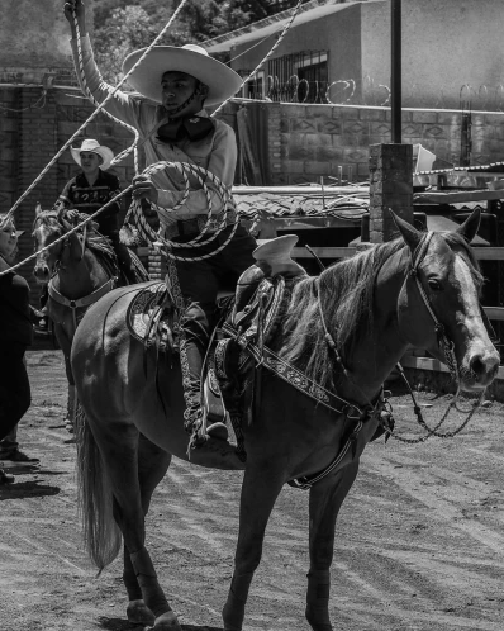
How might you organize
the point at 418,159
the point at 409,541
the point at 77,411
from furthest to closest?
the point at 418,159 → the point at 409,541 → the point at 77,411

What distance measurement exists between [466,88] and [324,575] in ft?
79.1

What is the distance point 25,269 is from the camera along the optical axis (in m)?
23.2

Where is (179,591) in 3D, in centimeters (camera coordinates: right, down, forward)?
(-41, 155, 758)

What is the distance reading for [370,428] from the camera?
619cm

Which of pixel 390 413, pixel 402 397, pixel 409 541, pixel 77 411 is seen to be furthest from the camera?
pixel 402 397

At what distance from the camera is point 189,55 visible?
6.54m

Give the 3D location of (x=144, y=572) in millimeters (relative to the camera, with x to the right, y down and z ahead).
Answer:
(-539, 1292, 6803)

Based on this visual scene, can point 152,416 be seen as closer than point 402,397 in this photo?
Yes

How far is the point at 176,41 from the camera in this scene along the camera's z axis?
43.8m

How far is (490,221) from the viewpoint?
65.8 ft

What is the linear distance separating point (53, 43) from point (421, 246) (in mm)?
21679

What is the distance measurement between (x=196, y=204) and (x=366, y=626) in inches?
91.3

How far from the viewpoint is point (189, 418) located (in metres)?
6.18

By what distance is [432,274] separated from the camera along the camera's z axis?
18.1ft

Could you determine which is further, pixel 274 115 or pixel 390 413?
pixel 274 115

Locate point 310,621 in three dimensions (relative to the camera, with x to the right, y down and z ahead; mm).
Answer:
(273, 1418, 6237)

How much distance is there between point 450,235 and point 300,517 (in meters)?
4.49

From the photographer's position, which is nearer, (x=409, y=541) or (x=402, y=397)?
(x=409, y=541)

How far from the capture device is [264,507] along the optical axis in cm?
605

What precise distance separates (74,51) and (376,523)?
4.03 meters

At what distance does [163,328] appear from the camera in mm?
6618

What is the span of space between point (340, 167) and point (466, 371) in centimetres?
2100
